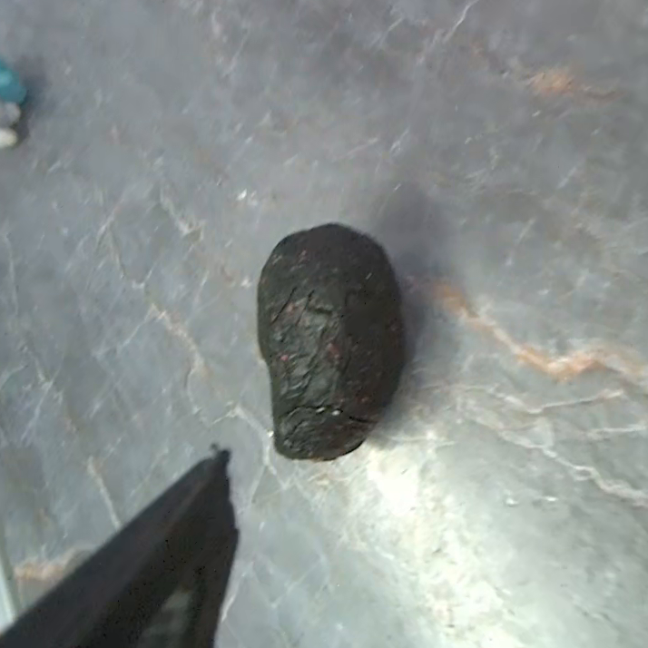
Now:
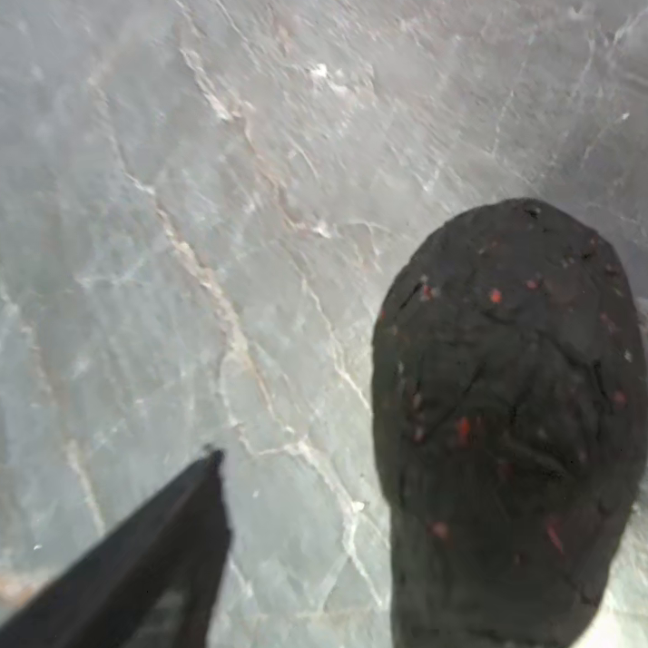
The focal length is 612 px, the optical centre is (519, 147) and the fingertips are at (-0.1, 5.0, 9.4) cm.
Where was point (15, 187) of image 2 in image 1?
[49, 306]
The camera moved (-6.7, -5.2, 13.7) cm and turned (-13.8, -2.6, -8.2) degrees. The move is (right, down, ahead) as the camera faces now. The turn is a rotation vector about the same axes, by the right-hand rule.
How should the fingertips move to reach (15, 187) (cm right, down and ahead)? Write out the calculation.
Match in image 1: (49, 306)
Lens distortion: small, but non-square pixels can throw off triangulation
Estimated depth ≈ 22.4 cm
Right of the camera = (x − centre x) × depth ÷ focal length = (15 − 519) × 22.4 ÷ 612 = -18.4 cm
Down from the camera = (y − centre y) × depth ÷ focal length = (187 − 147) × 22.4 ÷ 612 = 1.5 cm
From the fingertips = (right, down, depth) − fingertips = (-18.4, 1.5, 22.4) − (-0.1, 5.0, 9.4) = (-18.3, -3.5, 13.0) cm
If I closed now, would that point be between the fingertips? no
